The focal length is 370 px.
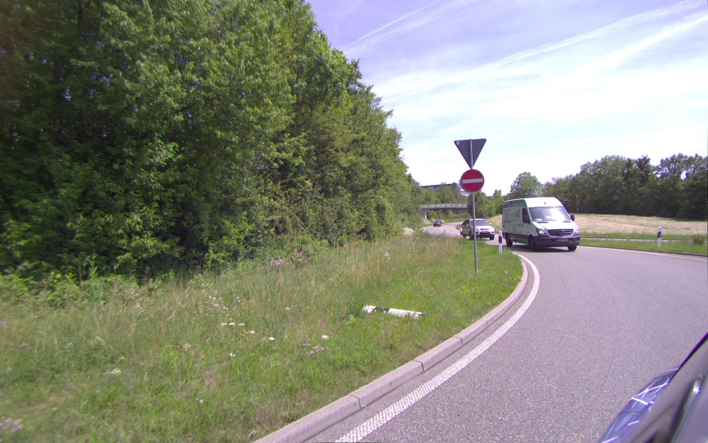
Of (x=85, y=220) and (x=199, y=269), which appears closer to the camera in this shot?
(x=85, y=220)

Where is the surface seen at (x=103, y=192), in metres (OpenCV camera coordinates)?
(-5.63, -0.53, 8.39)

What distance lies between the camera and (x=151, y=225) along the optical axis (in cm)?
871

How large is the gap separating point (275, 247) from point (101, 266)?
7.12 metres

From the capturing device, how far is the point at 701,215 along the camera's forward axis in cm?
5298

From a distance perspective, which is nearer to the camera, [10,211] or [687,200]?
[10,211]

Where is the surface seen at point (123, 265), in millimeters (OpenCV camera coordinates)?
(-5196, 1057, 8420)

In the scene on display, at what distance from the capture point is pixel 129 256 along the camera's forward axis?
8004 mm

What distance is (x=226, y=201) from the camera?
11822mm

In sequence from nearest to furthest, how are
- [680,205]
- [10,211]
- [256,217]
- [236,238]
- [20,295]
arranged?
1. [20,295]
2. [10,211]
3. [236,238]
4. [256,217]
5. [680,205]

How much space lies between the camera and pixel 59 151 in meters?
8.31

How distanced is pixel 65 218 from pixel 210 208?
3.13m

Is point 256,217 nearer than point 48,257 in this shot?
No

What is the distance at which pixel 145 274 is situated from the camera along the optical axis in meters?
8.93

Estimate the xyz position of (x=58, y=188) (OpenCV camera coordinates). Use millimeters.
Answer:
(-5885, -556, 7416)

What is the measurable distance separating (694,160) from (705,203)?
10412mm

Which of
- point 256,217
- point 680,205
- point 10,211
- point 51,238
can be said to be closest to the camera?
point 51,238

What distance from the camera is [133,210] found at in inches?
334

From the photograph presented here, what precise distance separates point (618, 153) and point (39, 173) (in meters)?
92.2

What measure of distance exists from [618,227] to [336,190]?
31329 millimetres

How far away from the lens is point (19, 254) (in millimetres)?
7356

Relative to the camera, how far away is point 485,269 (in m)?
10.4

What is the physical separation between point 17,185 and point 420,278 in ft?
31.0
